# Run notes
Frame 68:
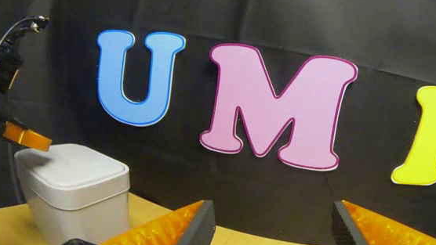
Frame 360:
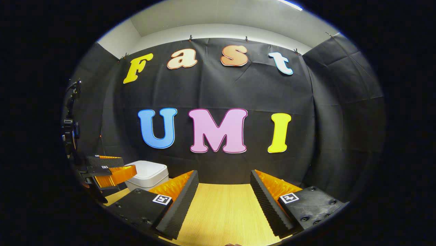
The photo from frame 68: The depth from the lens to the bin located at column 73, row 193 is 14.0 inches.
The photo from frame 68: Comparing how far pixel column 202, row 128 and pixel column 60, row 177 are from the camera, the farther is pixel column 202, row 128.
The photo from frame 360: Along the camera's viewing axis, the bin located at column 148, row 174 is 12.8 inches out.
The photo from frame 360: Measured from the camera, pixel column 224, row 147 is 25.3 inches away.
